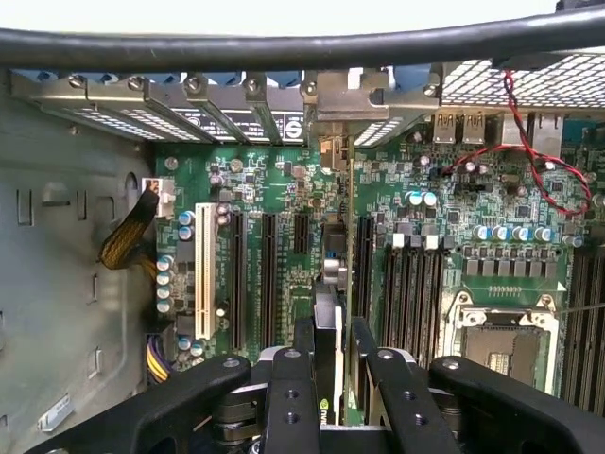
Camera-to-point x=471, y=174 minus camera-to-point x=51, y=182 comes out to 85 millimeters.
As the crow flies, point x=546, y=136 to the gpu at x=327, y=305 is 162 millimeters.
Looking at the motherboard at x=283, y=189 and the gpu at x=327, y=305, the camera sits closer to the gpu.
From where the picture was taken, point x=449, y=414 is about 99 millimeters away.
